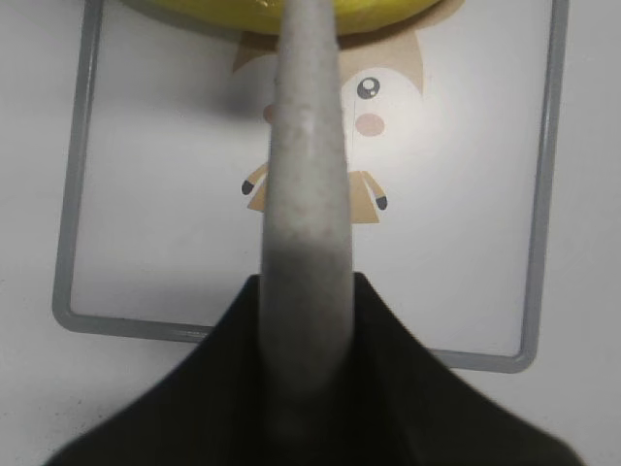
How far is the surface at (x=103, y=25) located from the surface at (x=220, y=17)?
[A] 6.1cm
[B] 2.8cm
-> [A] 6.1cm
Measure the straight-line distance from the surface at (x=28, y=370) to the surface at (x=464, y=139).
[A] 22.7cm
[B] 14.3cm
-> [A] 22.7cm
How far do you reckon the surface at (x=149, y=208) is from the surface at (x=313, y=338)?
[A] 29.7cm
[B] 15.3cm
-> [B] 15.3cm
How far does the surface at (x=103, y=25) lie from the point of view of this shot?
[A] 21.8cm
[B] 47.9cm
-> [A] 21.8cm
